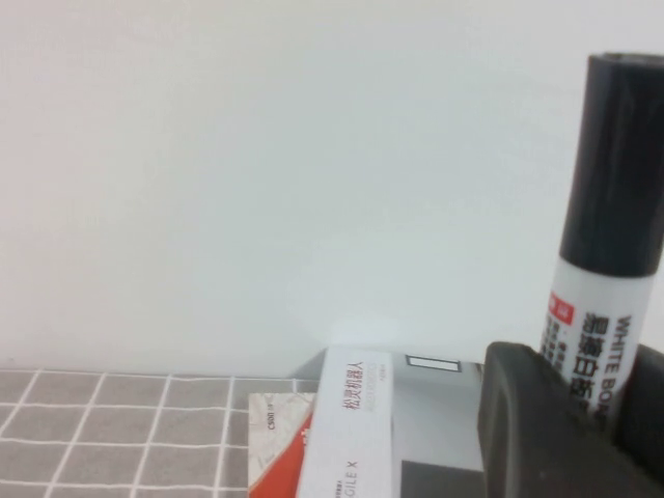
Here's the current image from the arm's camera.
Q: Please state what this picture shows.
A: The picture shows a whiteboard marker with a black cap beside dark gripper fingers, with boxes on a grey surface marked by a grid of light lines and a pale wall behind.
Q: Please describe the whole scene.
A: A white marker with a black cap and printed lettering stands upright at the right, apparently held by dark gripper fingers. Behind it, a white box with Chinese characters, a beige and red printed item and a grey box-like object rest on a grey surface with a grid of light lines. A plain, pale wall fills the background.
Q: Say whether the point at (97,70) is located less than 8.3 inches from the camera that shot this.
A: No
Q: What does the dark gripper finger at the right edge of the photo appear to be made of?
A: Black plastic or rubber.
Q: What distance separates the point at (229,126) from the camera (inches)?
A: 15.9
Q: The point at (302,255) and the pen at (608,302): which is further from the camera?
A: point at (302,255)
